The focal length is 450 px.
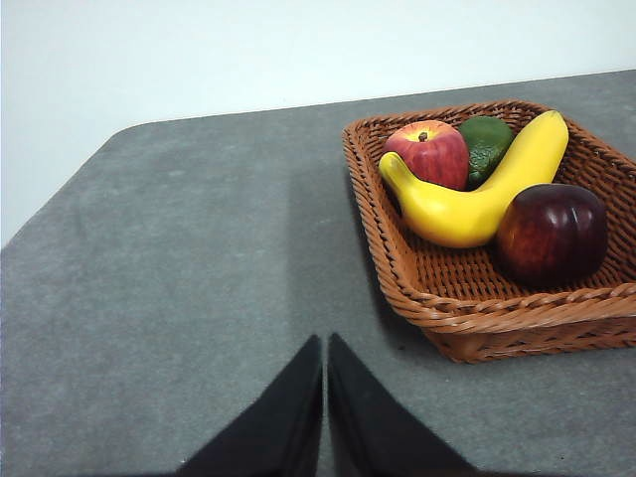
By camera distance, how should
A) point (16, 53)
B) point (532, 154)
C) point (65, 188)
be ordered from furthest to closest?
point (16, 53)
point (65, 188)
point (532, 154)

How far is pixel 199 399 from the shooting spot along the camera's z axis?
254mm

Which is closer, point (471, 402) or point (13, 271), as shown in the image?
point (471, 402)

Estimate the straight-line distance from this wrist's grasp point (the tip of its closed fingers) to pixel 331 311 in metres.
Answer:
0.183

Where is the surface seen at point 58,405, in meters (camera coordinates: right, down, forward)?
(-0.153, 0.096, 0.259)

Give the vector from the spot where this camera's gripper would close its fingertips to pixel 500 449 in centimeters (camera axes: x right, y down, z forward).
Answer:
(8.2, 7.0, 9.1)

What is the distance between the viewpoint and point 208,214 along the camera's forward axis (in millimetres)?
435

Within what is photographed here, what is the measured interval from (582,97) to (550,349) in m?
0.503

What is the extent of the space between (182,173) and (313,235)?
8.66 inches

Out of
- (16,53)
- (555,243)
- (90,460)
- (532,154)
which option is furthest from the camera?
(16,53)

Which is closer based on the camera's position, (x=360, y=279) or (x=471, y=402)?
(x=471, y=402)

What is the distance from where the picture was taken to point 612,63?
27.81 inches

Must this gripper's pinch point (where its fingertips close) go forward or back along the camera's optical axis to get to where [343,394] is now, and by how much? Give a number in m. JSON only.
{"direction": "back", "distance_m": 0.034}

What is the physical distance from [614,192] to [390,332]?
19.0 centimetres

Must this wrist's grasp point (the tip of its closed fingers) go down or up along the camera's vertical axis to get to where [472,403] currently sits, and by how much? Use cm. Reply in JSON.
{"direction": "down", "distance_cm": 5.6}

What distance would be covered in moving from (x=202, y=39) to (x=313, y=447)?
2.149 feet

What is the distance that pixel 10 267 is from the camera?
38.7 cm

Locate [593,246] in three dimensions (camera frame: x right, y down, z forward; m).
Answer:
(0.155, 0.004, 0.262)

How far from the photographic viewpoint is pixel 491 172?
37.4cm

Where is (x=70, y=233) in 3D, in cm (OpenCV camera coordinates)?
(-24.2, -0.6, 42.9)

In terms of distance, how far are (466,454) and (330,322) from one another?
113mm

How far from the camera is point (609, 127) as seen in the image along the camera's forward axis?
52.6cm

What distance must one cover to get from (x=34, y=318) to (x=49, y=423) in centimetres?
10.6

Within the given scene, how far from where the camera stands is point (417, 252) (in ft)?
1.094

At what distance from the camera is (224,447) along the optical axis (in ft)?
0.239

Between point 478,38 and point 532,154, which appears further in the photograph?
point 478,38

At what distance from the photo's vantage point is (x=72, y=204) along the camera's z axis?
48.3 cm
